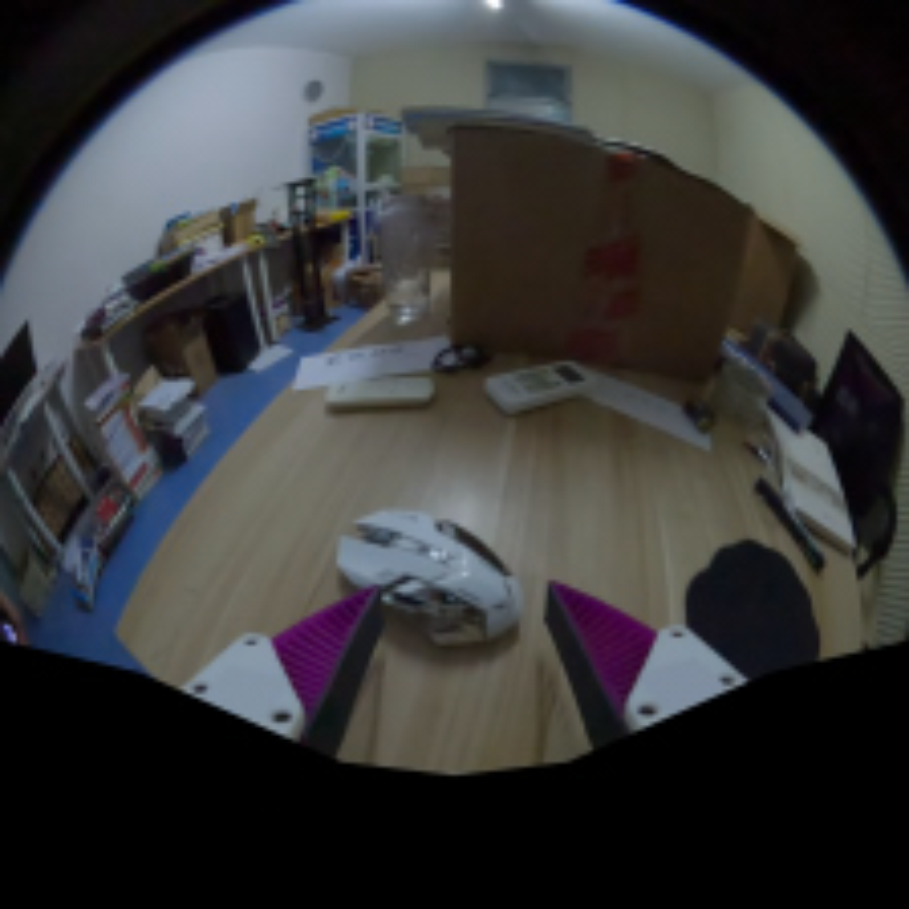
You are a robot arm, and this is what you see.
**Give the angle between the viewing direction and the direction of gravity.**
about 47°

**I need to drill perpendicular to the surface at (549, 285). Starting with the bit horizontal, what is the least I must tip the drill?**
about 2°

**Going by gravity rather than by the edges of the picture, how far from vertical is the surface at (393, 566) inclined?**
about 71°

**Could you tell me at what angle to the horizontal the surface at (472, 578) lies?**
about 15°

